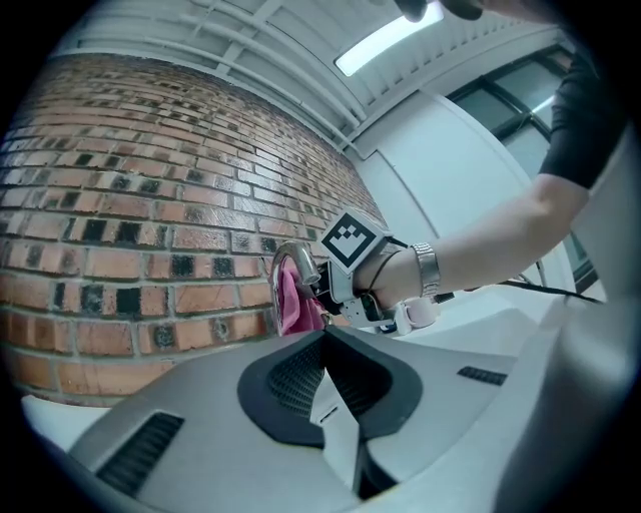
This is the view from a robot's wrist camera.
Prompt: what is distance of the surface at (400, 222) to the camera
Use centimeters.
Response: The depth is 138.4 cm.

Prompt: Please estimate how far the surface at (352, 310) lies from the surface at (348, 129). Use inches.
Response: roughly 85.0 in

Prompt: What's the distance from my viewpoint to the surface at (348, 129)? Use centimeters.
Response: It's roughly 156.3 cm from the lens.

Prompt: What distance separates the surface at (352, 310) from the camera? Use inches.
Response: 7.7 in or so.

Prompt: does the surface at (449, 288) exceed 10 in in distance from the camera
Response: No

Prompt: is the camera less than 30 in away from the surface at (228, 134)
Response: Yes

